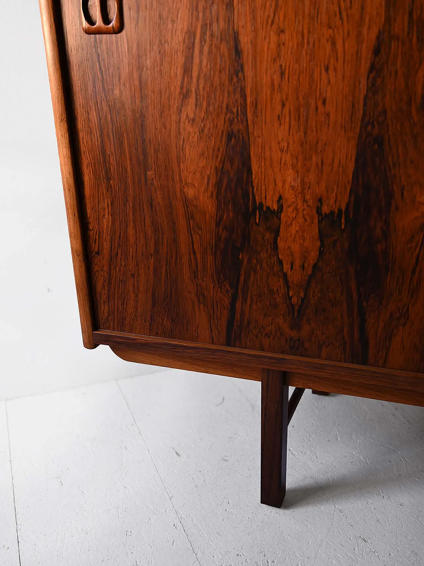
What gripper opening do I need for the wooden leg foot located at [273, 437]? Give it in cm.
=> 3.3
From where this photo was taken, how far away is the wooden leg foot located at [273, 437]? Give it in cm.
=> 99.5
